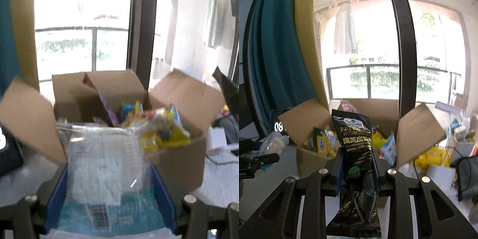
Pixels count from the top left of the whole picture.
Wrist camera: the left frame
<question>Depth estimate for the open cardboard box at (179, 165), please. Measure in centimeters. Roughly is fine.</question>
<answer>27 centimeters or so.</answer>
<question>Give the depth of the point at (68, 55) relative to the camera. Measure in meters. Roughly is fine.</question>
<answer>That's 1.73 meters.</answer>
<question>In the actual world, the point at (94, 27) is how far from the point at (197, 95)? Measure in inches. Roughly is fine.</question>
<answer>Around 69 inches.</answer>
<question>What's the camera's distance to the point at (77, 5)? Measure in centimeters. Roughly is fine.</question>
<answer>It's roughly 147 centimeters from the lens.</answer>
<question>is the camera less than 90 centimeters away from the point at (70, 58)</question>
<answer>Nope</answer>
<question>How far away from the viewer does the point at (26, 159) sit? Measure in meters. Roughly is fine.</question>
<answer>Around 0.36 meters.</answer>
